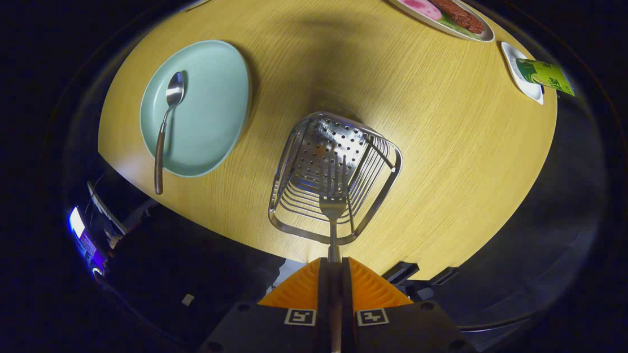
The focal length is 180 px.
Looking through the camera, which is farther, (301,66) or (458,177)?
(458,177)

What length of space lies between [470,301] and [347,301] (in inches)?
21.12

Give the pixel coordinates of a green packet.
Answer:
(535, 73)

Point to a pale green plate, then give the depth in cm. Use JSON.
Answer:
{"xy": [214, 113], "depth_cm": 19.8}

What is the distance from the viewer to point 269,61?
17.2 centimetres

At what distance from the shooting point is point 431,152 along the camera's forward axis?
0.641ft

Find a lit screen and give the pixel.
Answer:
(78, 223)

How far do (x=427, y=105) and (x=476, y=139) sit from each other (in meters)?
0.097

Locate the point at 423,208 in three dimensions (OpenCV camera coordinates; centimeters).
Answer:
(15.8, 5.2, 23.0)

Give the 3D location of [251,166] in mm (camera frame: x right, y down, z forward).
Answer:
(-81, -16, 229)

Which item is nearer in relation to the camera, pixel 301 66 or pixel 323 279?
pixel 323 279

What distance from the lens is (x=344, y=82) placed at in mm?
177

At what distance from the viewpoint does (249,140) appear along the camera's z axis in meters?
0.215

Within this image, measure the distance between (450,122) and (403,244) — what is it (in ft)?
0.747

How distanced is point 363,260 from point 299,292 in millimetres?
236

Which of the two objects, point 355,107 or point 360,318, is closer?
point 360,318

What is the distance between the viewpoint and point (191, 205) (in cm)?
27.0

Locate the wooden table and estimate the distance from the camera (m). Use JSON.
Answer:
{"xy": [440, 164], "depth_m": 0.200}

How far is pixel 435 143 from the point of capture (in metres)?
0.190

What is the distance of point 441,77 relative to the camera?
15.2cm

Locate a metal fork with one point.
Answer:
[332, 204]

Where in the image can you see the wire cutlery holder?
(288,164)

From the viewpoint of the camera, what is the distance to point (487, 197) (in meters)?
0.209
